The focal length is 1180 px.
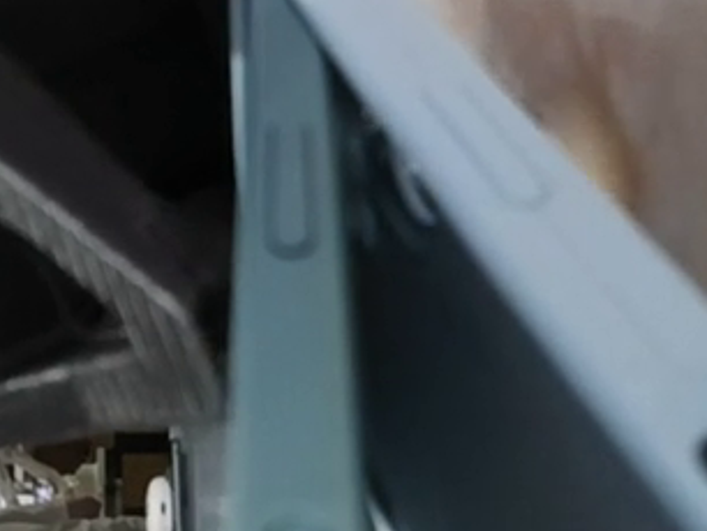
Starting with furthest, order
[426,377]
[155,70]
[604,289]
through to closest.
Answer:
[155,70]
[426,377]
[604,289]

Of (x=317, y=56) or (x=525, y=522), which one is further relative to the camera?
(x=317, y=56)

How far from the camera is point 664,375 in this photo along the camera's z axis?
2.83 inches

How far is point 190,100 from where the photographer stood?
0.184 meters

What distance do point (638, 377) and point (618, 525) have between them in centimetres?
1.1

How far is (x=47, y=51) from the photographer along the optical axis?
165 mm

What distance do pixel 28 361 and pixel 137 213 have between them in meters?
0.049

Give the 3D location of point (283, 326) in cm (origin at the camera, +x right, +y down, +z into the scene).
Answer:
(-0.5, 0.4, 8.3)

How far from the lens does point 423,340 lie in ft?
0.328

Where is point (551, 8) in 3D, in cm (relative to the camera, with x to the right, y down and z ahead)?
(3.4, -4.4, 20.0)

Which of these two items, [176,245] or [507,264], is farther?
[176,245]

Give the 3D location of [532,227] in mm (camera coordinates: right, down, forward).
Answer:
(13, -3, 84)

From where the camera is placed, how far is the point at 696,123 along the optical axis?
0.150m

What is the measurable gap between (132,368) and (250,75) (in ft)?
0.111

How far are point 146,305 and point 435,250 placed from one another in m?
0.032

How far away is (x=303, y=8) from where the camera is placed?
113mm

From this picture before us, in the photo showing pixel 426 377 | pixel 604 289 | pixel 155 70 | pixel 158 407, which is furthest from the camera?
pixel 155 70

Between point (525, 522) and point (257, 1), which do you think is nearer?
point (525, 522)

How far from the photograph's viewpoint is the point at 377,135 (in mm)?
101

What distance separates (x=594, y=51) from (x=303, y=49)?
0.083 meters

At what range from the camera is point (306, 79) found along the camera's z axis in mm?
108

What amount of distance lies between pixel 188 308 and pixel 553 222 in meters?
0.037

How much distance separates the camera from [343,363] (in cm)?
8.0
